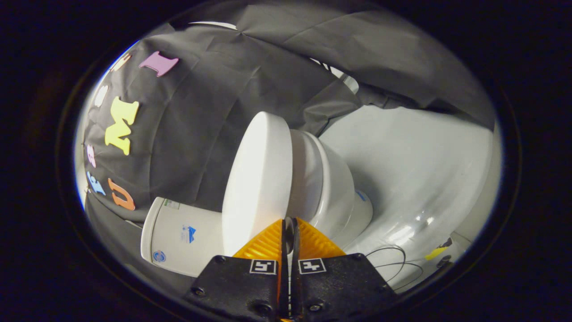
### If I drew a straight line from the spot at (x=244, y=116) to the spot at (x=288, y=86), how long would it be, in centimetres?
Roughly 32.5 cm.

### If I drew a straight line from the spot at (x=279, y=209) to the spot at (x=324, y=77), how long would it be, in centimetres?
Roughly 84.5 cm.

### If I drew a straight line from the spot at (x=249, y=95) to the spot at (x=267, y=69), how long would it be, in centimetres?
Roughly 20.5 cm.

